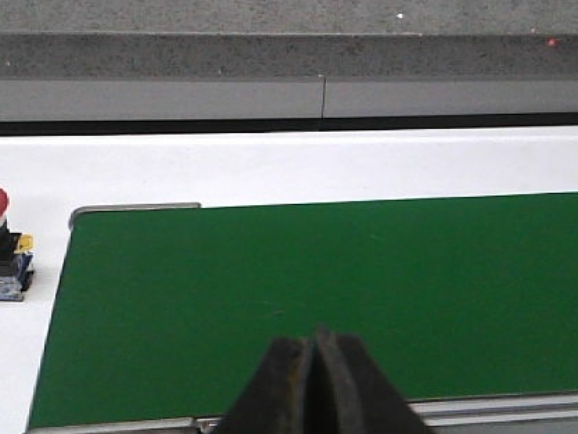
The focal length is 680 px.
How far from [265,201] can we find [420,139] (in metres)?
0.16

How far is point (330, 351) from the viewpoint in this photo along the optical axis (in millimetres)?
103

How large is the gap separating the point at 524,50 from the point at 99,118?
36.8 centimetres

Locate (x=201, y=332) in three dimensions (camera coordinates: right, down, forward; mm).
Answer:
(-45, 60, 354)

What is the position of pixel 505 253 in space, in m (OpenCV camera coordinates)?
(0.128, 0.021, 0.400)

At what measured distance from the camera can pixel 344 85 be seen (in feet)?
1.93

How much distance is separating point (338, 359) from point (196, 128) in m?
0.53

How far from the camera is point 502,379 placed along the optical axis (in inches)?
13.08

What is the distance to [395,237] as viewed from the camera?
0.41 meters

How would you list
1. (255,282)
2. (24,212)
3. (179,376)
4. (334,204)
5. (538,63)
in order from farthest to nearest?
(538,63) → (24,212) → (334,204) → (255,282) → (179,376)

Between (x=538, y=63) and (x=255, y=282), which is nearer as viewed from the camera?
(x=255, y=282)

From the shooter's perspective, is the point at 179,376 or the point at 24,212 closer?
the point at 179,376

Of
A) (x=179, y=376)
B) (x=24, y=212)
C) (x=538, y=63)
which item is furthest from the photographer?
(x=538, y=63)

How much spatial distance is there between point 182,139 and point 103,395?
0.32m

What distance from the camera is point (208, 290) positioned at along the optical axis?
376 millimetres

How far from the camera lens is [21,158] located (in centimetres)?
57.6

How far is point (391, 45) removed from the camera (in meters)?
0.56

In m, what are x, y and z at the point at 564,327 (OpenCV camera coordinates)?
(0.146, 0.059, 0.358)

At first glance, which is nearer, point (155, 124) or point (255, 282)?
point (255, 282)

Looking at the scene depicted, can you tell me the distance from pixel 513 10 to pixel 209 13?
260mm

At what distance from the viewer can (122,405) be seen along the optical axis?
320 millimetres

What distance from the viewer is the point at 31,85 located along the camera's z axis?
0.57m

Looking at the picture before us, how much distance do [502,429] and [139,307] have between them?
0.655ft
